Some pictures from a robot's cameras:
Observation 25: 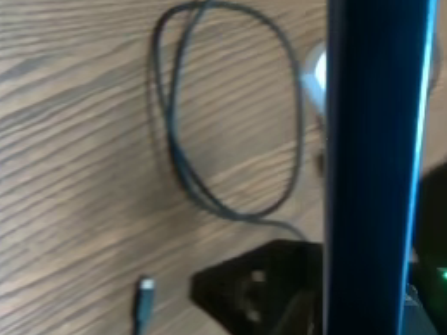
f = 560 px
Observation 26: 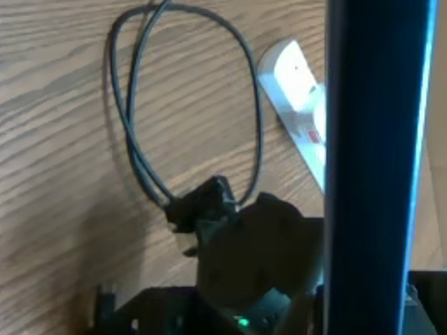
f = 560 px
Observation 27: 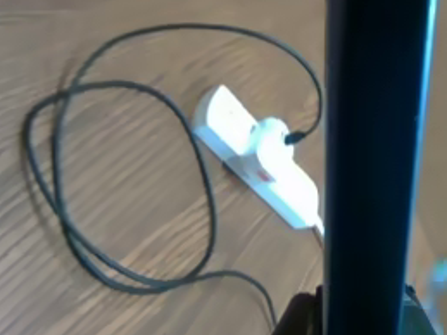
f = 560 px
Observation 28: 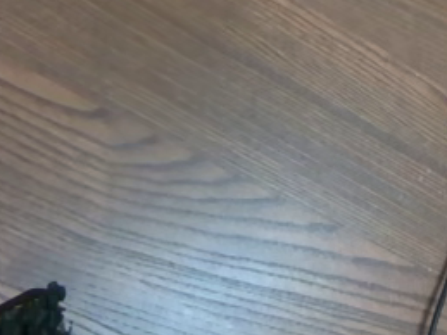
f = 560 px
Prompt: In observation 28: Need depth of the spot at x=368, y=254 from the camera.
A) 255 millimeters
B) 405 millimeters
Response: B

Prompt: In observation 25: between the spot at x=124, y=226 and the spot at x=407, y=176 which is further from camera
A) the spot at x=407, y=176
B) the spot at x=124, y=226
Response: B

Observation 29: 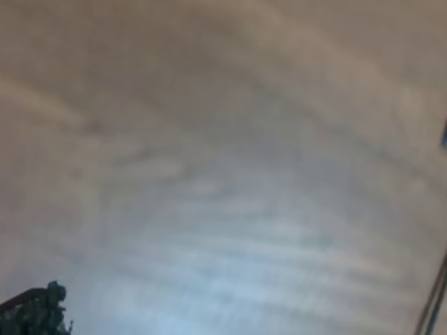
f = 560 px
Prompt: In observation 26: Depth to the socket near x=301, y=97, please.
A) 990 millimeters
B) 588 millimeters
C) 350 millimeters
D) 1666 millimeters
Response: B

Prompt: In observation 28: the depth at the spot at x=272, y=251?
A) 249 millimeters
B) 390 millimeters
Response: B

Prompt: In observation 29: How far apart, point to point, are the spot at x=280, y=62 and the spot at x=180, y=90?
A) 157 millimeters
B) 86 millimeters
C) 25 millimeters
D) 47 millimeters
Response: B

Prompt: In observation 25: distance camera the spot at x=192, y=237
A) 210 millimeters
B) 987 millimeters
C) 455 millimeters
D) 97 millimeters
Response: C

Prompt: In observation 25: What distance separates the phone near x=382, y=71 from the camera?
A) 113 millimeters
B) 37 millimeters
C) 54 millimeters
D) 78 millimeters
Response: C

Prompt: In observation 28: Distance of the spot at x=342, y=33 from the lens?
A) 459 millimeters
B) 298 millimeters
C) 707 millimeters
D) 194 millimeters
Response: A

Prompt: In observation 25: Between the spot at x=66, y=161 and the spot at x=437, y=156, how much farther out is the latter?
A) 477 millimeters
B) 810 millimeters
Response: A

